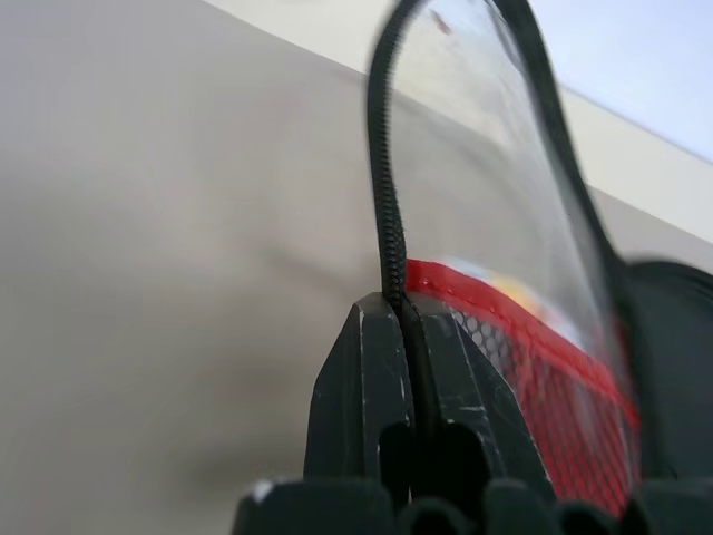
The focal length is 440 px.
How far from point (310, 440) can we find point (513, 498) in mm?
28

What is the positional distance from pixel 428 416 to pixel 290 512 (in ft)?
0.076

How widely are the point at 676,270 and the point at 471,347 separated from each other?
224 millimetres

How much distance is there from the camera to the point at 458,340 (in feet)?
0.239

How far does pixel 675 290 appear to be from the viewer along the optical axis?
0.229 meters

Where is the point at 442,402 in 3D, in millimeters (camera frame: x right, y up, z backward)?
(12, -19, -62)

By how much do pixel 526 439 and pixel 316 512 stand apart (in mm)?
32

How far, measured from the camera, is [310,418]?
6.3 cm

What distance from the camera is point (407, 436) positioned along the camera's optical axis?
0.061 meters

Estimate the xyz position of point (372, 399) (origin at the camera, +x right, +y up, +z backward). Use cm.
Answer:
(0.2, -1.8, -6.1)

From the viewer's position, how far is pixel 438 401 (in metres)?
0.062

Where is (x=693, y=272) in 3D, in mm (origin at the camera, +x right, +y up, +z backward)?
(185, -2, -237)

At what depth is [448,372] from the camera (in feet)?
0.217

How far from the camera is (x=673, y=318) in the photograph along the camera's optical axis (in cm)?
22.3

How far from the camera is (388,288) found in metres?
0.090

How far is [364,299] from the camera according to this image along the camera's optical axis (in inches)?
3.43
